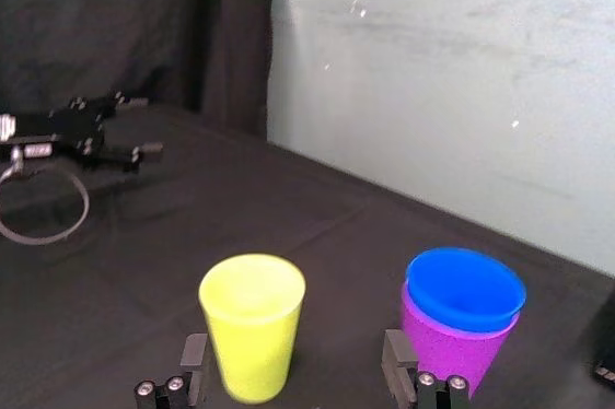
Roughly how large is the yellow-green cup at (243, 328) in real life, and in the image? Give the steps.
Actual size ≈ 9.7 cm
Endpoints: (230, 395), (259, 254)
Size in the image = √((259 − 230)² + (395 − 254)²) = 144 px
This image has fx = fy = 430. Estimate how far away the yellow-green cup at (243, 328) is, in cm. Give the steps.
Distance from the camera = focal length × actual size / size in the image = 430 × 9.7 / 144 = 29.0 cm
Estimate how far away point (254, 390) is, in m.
0.278
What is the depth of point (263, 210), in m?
0.513
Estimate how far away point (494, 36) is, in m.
0.645
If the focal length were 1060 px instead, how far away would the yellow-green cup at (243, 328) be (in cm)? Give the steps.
Distance from the camera = focal length × actual size / size in the image = 1060 × 9.7 / 144 = 71.4 cm
